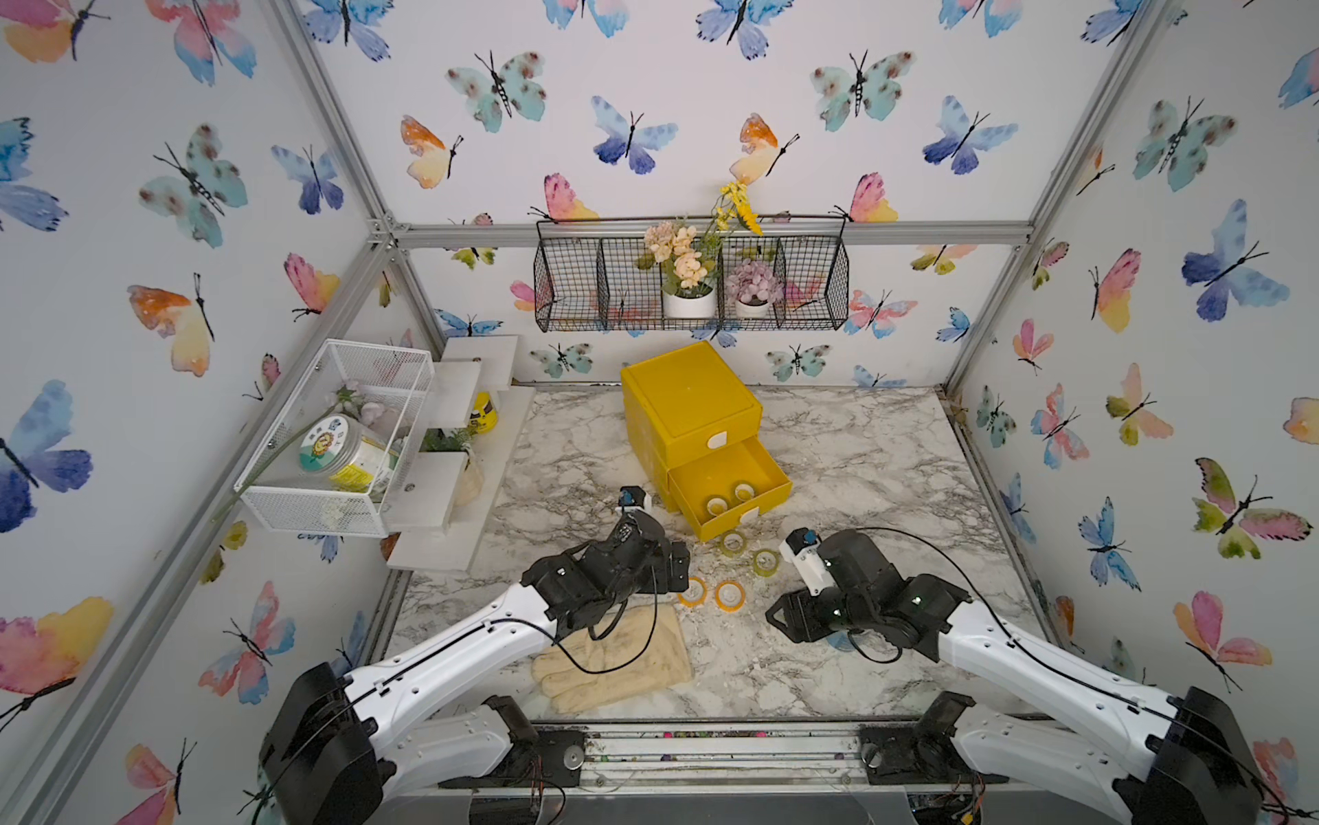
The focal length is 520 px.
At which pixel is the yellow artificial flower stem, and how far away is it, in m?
(730, 207), 0.838 m
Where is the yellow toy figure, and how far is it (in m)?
(486, 417), 1.095 m
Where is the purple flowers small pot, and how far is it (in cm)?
(752, 284), 88.7 cm
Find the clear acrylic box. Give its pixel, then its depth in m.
(337, 458), 0.633 m
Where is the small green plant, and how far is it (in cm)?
(433, 441), 97.5 cm
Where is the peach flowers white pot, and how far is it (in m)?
(683, 256), 0.819 m
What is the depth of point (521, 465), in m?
1.10
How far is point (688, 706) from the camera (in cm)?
80.3
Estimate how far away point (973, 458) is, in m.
1.16
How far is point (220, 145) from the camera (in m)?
0.65
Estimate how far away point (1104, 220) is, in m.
0.92
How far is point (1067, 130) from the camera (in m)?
0.84
